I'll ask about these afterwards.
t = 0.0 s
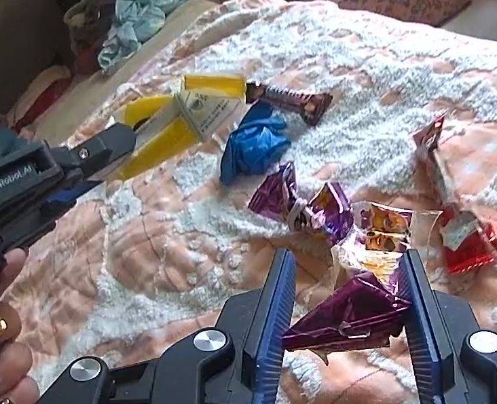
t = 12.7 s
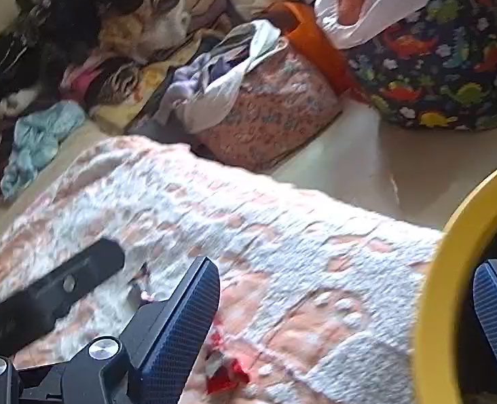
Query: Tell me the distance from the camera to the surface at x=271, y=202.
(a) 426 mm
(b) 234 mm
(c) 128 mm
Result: (a) 426 mm
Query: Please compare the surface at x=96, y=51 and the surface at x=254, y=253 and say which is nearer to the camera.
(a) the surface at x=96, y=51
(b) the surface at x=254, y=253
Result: (b) the surface at x=254, y=253
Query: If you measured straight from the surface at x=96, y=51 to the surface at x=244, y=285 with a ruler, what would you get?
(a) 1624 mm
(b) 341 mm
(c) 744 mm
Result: (a) 1624 mm
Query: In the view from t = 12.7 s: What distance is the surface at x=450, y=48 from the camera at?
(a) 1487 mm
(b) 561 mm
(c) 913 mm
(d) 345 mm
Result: (c) 913 mm
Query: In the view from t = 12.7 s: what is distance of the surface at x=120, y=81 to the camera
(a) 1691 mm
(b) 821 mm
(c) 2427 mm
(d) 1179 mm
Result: (a) 1691 mm
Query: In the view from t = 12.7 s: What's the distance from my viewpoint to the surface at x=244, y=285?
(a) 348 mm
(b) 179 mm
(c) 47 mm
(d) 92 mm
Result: (a) 348 mm
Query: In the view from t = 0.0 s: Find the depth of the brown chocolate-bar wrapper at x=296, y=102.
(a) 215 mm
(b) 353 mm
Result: (b) 353 mm
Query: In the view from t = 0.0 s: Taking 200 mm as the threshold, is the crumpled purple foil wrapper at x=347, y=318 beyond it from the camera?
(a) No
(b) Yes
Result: (a) No
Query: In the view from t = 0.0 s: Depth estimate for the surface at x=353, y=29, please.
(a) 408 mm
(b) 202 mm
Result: (a) 408 mm
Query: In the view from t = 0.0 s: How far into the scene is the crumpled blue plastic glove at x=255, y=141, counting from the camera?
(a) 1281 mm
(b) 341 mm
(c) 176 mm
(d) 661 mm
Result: (b) 341 mm
